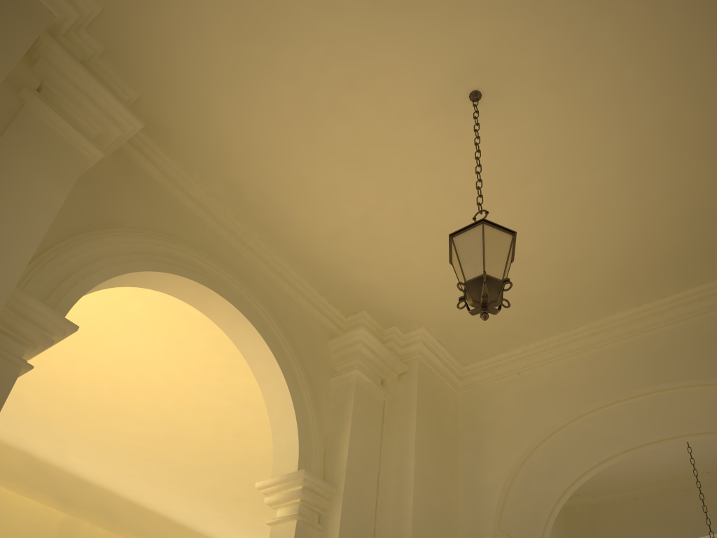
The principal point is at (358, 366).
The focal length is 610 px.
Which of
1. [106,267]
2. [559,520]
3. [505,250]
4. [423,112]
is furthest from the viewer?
[559,520]

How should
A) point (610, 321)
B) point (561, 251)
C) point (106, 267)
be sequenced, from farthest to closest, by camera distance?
1. point (610, 321)
2. point (561, 251)
3. point (106, 267)

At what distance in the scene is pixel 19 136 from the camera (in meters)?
4.52

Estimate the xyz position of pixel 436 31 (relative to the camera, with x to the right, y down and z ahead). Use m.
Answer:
(0.62, -2.67, 4.88)

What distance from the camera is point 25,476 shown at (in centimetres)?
1301

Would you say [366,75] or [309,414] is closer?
[366,75]

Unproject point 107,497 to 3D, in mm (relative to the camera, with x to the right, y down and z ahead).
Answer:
(-5530, 2866, 13508)

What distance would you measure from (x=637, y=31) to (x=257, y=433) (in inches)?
314

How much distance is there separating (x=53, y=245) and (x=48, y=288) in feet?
1.39

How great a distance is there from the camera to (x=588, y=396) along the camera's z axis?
719cm

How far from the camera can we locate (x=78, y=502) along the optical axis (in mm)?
13922

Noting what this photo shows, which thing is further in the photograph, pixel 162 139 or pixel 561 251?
pixel 561 251

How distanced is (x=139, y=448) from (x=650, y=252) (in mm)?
9168

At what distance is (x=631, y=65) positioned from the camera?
4959mm

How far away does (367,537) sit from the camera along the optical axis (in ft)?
21.0

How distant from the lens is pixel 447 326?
25.4ft

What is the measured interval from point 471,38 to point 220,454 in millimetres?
8465

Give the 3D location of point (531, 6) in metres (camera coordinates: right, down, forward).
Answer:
(1.32, -2.74, 4.67)

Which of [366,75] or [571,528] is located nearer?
[366,75]

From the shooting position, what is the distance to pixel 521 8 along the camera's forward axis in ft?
15.4

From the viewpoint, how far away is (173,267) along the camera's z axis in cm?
573

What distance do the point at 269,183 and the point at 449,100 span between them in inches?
77.2

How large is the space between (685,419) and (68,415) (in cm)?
956
